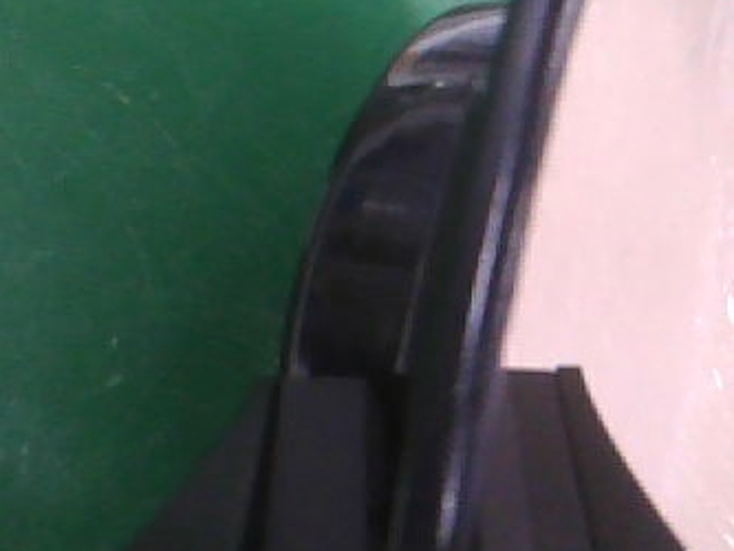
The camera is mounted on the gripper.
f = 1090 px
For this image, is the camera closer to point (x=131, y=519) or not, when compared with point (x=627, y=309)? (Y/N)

N

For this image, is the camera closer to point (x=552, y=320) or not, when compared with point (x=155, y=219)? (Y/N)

Y

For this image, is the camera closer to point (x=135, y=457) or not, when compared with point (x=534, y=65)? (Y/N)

N

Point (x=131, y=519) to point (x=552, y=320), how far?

15.6 centimeters

